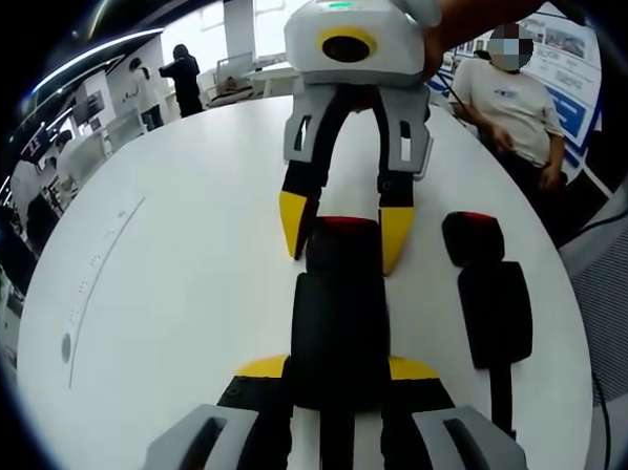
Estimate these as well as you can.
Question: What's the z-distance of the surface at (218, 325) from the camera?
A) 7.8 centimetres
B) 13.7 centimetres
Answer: B)

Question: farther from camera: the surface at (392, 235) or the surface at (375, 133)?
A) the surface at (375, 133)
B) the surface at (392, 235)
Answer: A)

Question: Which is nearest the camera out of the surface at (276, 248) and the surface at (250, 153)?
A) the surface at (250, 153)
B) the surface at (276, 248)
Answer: B)

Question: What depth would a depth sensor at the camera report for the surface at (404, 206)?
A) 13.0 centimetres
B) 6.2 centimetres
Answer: A)

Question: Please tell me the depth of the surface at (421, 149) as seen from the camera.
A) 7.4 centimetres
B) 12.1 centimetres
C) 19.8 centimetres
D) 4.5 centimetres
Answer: B)

